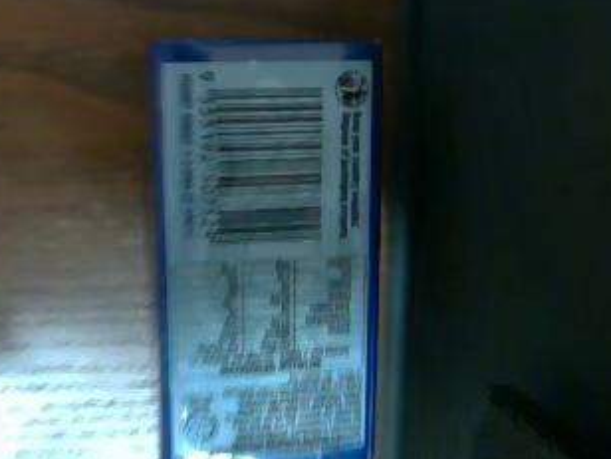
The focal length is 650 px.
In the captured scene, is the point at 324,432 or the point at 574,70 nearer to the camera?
the point at 574,70

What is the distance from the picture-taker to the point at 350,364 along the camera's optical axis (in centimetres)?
11.6

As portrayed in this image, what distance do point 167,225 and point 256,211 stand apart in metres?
0.01

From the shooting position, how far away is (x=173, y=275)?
10.4 centimetres

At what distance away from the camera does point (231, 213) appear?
4.10 inches

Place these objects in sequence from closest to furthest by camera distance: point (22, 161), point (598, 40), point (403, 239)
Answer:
point (598, 40) < point (22, 161) < point (403, 239)

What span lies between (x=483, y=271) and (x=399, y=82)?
0.04 m

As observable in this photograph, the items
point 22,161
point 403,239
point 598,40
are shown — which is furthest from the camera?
point 403,239

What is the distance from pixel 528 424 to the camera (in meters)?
0.09

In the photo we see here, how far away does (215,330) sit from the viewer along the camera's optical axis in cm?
10.8

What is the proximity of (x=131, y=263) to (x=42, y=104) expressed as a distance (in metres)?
0.04

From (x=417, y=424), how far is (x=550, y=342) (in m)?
0.05

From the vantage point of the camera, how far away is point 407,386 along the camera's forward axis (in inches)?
5.54

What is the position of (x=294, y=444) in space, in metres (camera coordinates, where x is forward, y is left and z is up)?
(0.116, 0.002, -0.037)

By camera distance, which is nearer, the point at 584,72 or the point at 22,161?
the point at 584,72

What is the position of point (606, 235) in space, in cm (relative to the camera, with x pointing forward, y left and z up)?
(8.6, -3.6, -0.1)

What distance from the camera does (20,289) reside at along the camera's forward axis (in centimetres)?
11.9

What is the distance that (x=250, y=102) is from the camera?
101mm

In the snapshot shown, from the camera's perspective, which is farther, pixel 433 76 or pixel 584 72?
pixel 433 76

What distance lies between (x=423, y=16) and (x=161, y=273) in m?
0.07

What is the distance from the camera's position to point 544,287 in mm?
98

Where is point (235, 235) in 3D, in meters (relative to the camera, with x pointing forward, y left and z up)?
(0.105, 0.012, -0.001)

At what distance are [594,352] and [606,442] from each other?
0.035 feet
